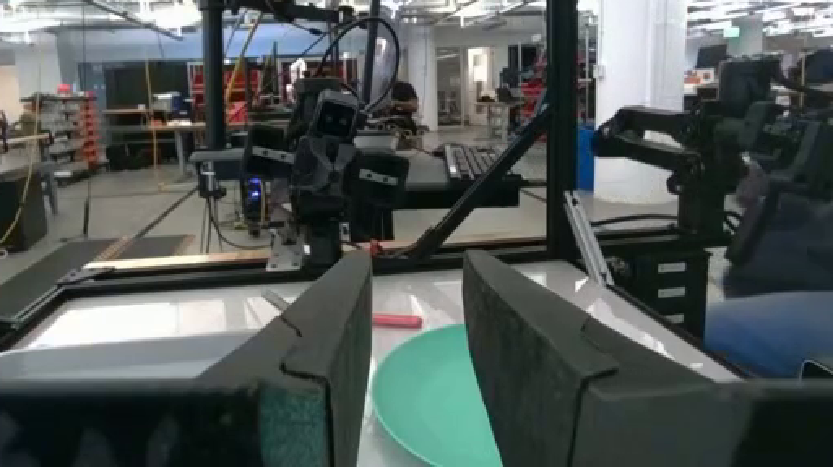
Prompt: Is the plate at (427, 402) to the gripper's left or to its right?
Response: Right.

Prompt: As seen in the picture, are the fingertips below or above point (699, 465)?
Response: Above.

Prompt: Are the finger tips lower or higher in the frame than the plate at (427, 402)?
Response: Higher.

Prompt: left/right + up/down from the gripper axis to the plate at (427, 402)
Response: Right 0.031 m, then down 0.229 m.

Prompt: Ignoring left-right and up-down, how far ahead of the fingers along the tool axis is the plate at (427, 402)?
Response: Around 0.208 m.

